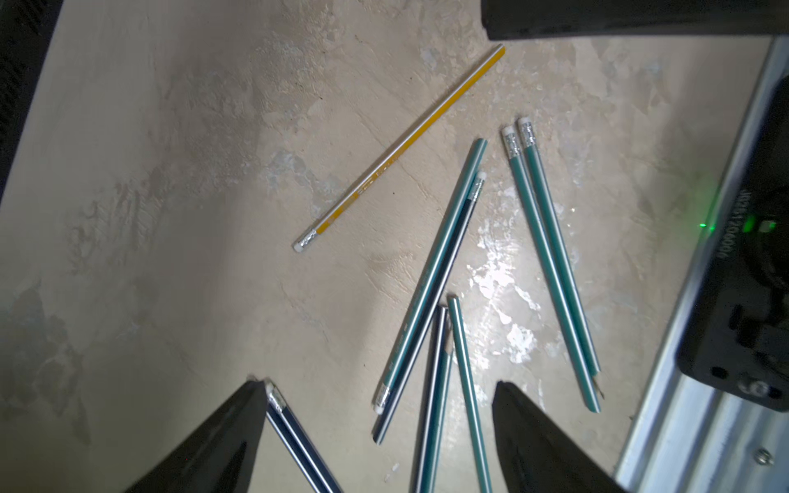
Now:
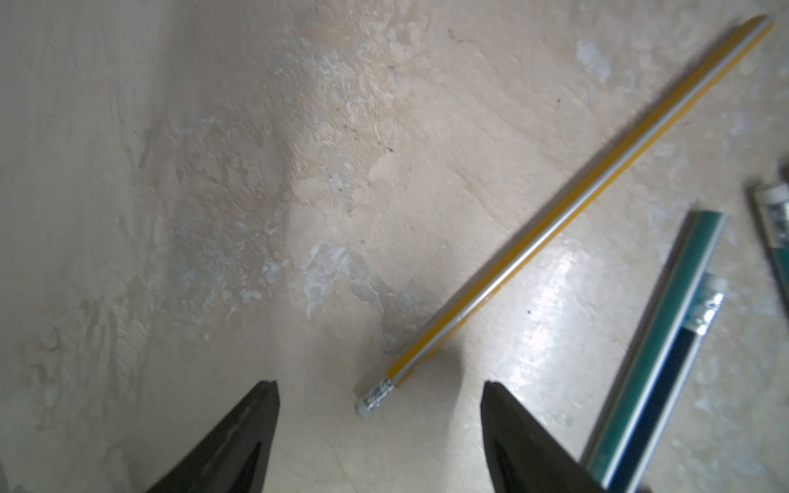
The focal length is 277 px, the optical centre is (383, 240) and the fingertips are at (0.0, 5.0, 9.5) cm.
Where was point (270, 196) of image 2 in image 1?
[248, 121]
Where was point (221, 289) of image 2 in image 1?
[213, 177]
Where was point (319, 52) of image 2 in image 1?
[283, 40]
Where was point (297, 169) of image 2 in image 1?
[266, 106]
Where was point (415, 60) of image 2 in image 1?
[336, 49]
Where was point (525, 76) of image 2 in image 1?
[394, 63]
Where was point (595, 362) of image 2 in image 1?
[428, 221]
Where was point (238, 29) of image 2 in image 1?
[235, 22]
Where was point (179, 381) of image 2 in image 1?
[180, 236]
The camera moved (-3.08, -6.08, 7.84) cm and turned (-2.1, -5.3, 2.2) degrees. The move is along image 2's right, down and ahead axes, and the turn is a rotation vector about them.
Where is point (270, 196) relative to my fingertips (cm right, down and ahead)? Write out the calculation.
Same point in image 1: (248, 121)
Lens distortion: small, but non-square pixels can throw off triangulation
Estimated depth ~ 10.9 cm
Right of the camera = (x - centre x) * depth / focal length = (270 - 383) * 10.9 / 277 = -4.4 cm
Down from the camera = (y - centre y) * depth / focal length = (196 - 240) * 10.9 / 277 = -1.7 cm
Offset = (right, down, depth) - fingertips = (-4.4, -1.7, 10.9) - (0.0, 5.0, 9.5) = (-4.4, -6.7, 1.4) cm
Between the fingers? no
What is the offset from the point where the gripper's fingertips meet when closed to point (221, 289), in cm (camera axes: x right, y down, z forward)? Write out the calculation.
Same point in image 1: (213, 177)
Lens distortion: small, but non-square pixels can throw off triangulation
Estimated depth ~ 11.3 cm
Right of the camera = (x - centre x) * depth / focal length = (221 - 383) * 11.3 / 277 = -6.6 cm
Down from the camera = (y - centre y) * depth / focal length = (289 - 240) * 11.3 / 277 = 2.0 cm
Offset = (right, down, depth) - fingertips = (-6.6, 2.0, 11.3) - (0.0, 5.0, 9.5) = (-6.6, -3.0, 1.8) cm
Between the fingers? no
